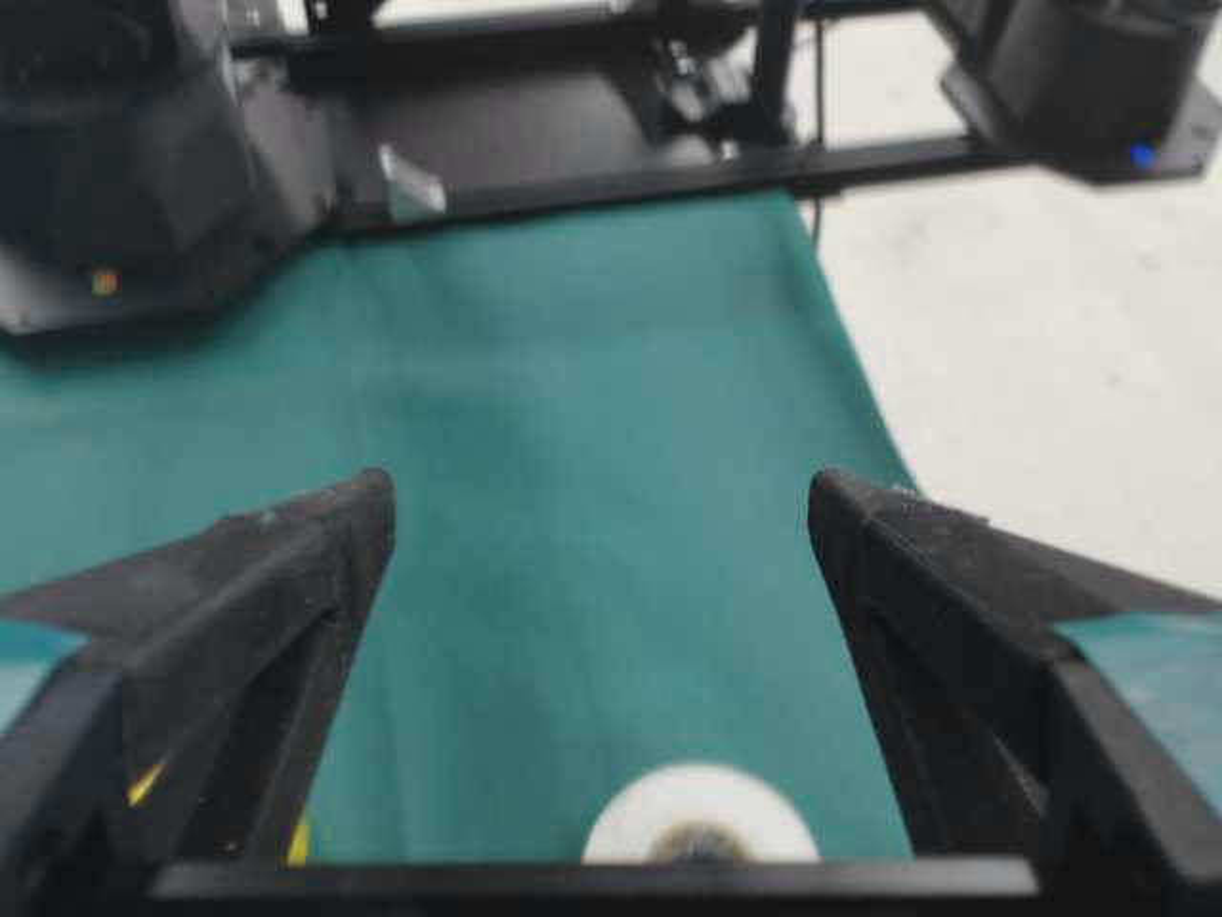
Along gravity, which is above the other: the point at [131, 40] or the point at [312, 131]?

The point at [131, 40]

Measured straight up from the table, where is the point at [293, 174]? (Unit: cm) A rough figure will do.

Roughly 2 cm

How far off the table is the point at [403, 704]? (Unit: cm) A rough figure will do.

Roughly 0 cm

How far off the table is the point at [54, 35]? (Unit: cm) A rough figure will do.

Roughly 12 cm

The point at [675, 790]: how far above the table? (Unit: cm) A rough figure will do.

Roughly 2 cm

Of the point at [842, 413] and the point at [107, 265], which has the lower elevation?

The point at [842, 413]

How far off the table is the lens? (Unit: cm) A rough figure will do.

Roughly 39 cm

